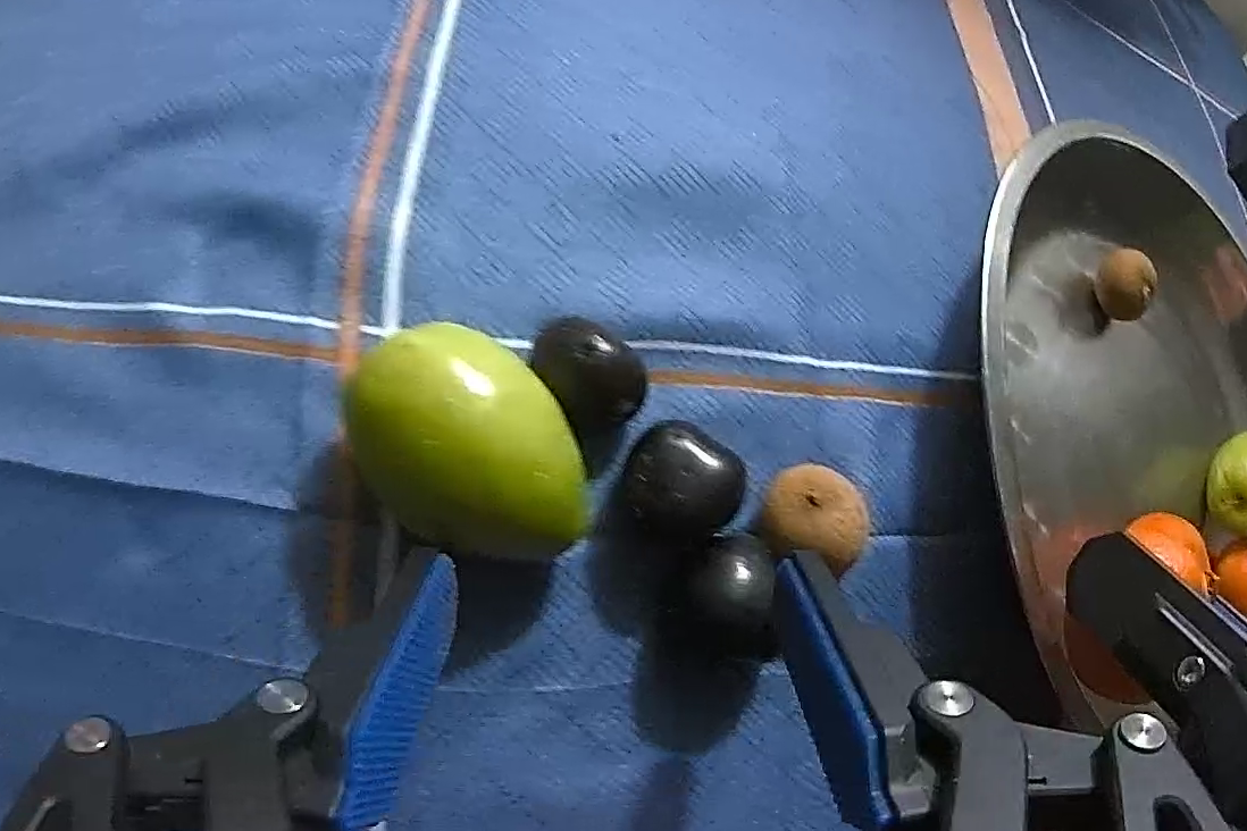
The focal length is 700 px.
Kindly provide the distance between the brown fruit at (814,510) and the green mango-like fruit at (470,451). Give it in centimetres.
7.5
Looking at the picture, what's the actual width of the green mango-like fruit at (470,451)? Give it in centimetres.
3.8
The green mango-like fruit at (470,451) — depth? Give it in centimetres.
11.9
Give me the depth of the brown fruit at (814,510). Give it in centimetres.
14.4
